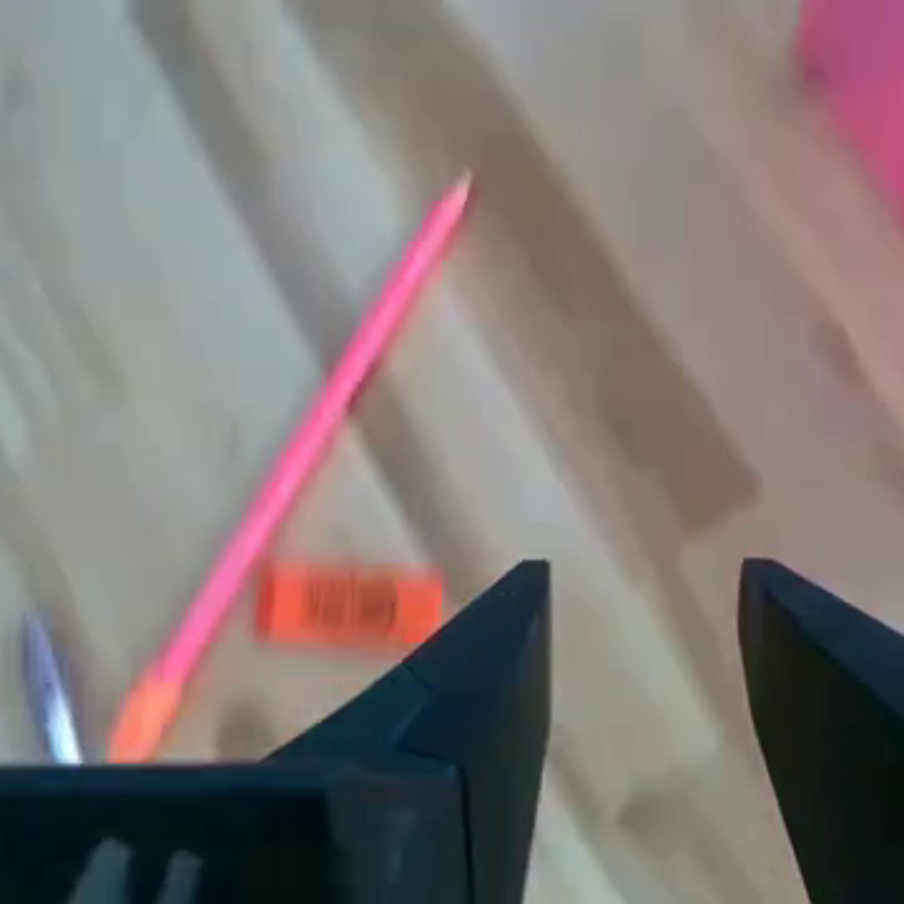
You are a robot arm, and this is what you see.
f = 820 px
> The orange eraser near <330, 603> on the left side of the tool? Write 1 for yes and 0 for no.
1
> The purple pen on the left side of the tool? Write 1 for yes and 0 for no.
1
> depth of the purple pen
Measure in cm.
21.7 centimetres
> Tell me the along-axis distance from the gripper's tips to the orange eraser near <330, 603>. Measure in cm.
9.2 centimetres
